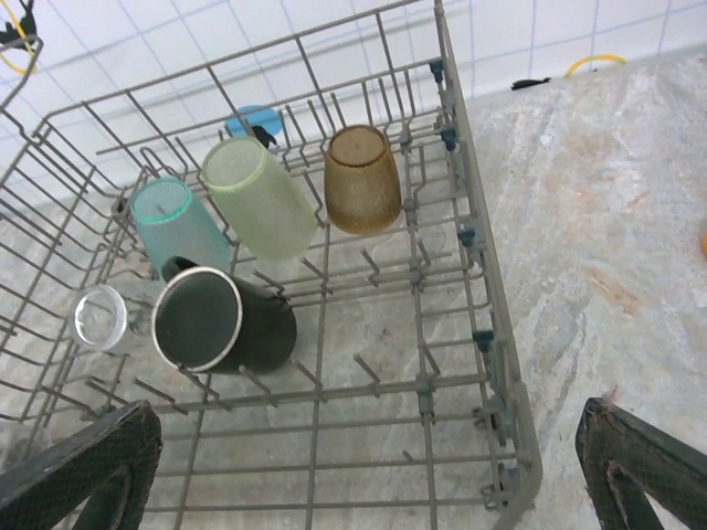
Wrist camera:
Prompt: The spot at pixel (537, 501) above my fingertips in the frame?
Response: No.

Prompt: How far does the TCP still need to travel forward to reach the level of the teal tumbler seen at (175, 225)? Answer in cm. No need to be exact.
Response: 29 centimeters ahead.

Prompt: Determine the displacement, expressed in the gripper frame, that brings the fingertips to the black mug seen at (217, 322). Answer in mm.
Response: The TCP reaches the black mug seen at (217, 322) after a tool-frame translation of 108 millimeters left, 104 millimeters down and 196 millimeters forward.

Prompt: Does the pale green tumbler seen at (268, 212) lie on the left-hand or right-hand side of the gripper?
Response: Left!

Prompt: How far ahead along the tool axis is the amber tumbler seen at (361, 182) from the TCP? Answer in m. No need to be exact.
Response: Approximately 0.28 meters.

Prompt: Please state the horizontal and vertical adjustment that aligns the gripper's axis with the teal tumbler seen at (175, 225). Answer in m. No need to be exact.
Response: To line the gripper up with the teal tumbler seen at (175, 225) in its own frame, it should move 0.17 meters left and 0.06 meters down.

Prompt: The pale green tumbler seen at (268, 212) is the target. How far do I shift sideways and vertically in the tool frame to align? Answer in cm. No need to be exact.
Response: Move the gripper 8 centimeters left and 5 centimeters down.

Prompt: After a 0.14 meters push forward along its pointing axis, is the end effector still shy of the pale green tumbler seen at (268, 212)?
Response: Yes.

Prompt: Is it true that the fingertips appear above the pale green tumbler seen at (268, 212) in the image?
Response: No.

